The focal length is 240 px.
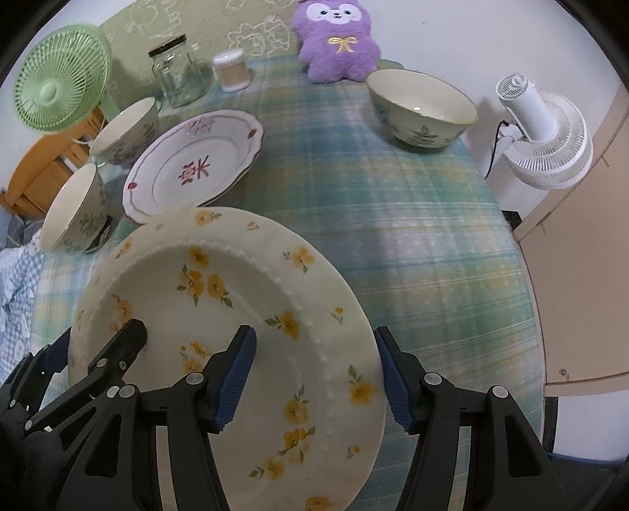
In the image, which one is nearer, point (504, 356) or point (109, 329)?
point (109, 329)

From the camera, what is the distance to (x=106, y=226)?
8.78 inches

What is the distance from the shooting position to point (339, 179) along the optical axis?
0.22 meters

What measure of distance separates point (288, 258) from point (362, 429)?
8.6 cm

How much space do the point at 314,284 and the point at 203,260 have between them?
64 mm

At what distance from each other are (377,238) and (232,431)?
0.18 m

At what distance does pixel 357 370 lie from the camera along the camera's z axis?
0.10 meters

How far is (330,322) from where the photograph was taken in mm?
104

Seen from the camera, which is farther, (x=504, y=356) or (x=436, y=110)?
(x=436, y=110)

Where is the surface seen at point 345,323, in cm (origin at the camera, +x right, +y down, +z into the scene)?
(1.4, 2.3, 10.3)

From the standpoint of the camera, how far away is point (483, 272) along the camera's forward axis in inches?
7.03

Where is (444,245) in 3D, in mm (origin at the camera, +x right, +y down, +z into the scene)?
(116, -21, 191)

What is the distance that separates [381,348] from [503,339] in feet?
0.48

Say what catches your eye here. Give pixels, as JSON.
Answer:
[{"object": "white fan", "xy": [547, 138]}]

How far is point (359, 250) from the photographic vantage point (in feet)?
0.63

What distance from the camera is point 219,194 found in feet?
0.61

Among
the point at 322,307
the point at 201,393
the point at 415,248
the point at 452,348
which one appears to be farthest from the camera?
the point at 415,248

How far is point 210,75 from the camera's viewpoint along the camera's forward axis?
35.5 centimetres
